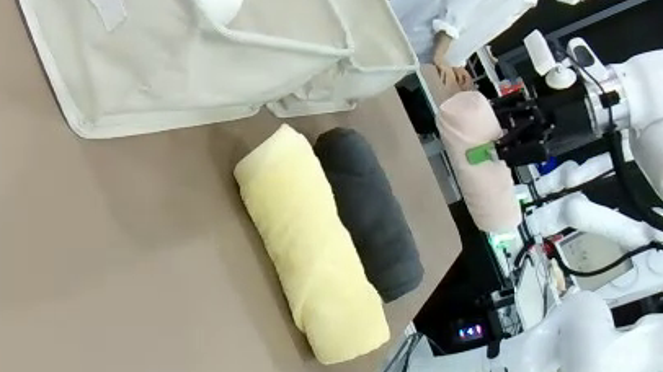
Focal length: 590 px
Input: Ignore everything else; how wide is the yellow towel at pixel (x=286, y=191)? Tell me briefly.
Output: In reality, the yellow towel at pixel (x=286, y=191) is 7.2cm wide.
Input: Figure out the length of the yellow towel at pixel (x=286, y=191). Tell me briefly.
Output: The longest visible dimension of the yellow towel at pixel (x=286, y=191) is 20.9cm.
